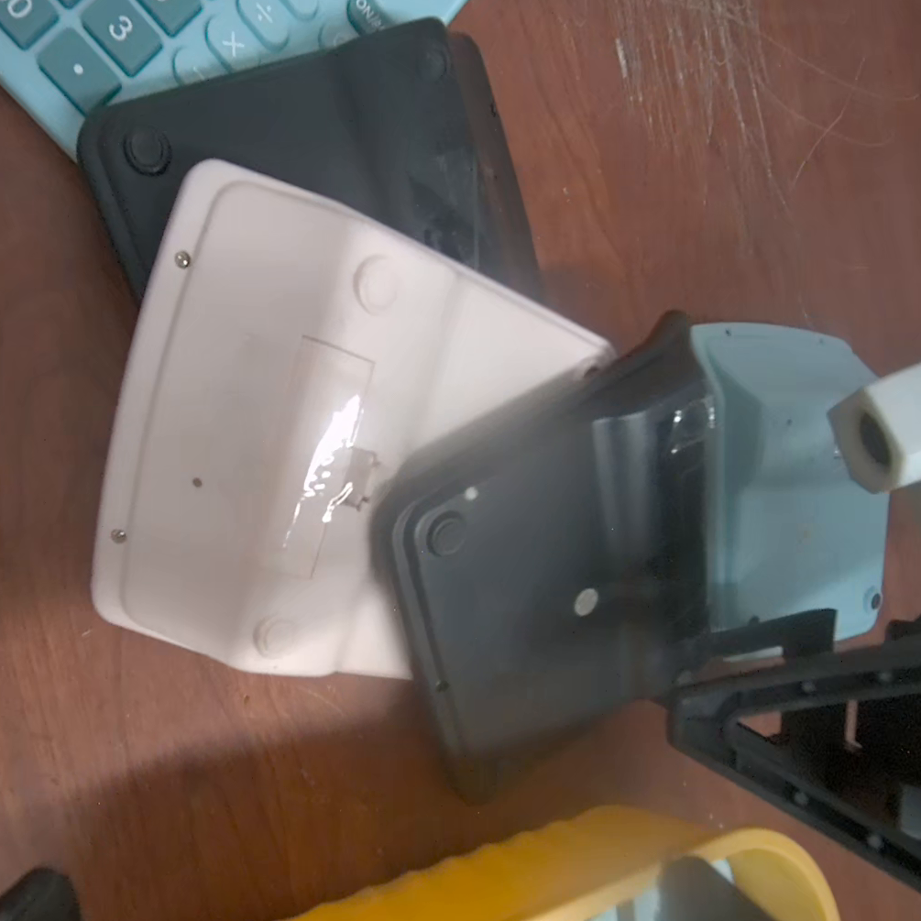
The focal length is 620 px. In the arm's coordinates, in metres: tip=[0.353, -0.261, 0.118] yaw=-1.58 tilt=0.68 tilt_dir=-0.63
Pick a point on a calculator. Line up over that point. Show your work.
Calculator: at (89, 37)
Where the gripper would land: (227, 732)
Offset right in the picture ≈ -0.045 m
Offset up in the picture ≈ 0.185 m
Picture right, in the arm's axes = (cos(yaw), sin(yaw)) = (cos(-1.58), sin(-1.58)) = (-0.009, -1.000)
Picture up, in the arm's axes = (-sin(yaw), cos(yaw)) = (1.000, -0.009)
Move = offset right × picture right + offset up × picture up = -0.045 × (-0.009, -1.000) + 0.185 × (1.000, -0.009) = (0.185, 0.043) m
New position = tip + move = (0.353, -0.261) + (0.185, 0.043) = (0.538, -0.218) m
Distance to move = √(0.185² + 0.043²) = 0.190 m
Lined up before moving (within 0.02 m)? 0.190 ≥ 0.02, so no
